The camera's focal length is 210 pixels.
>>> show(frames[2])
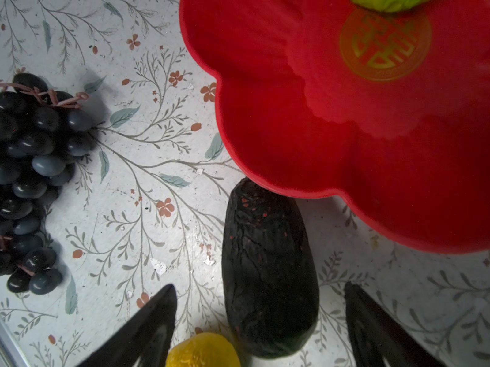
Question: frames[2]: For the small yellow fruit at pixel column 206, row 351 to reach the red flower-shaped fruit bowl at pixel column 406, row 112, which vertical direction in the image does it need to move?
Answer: up

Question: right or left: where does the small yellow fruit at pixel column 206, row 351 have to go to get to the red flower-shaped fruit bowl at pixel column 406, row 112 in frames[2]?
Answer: right

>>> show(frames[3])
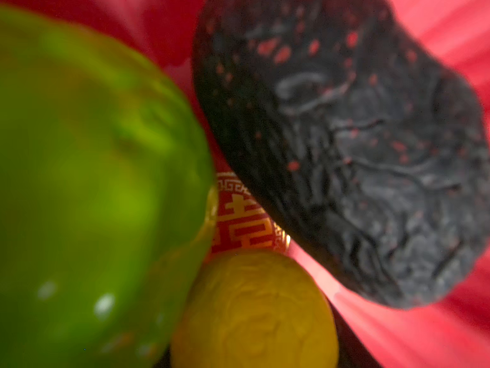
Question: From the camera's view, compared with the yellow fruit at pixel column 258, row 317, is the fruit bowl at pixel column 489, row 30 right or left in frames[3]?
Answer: right

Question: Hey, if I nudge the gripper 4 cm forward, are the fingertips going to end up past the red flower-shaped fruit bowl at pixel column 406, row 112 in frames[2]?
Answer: nope

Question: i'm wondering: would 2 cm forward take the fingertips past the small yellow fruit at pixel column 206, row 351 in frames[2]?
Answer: yep

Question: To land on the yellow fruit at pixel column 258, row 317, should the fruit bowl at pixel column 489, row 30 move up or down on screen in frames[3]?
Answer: down

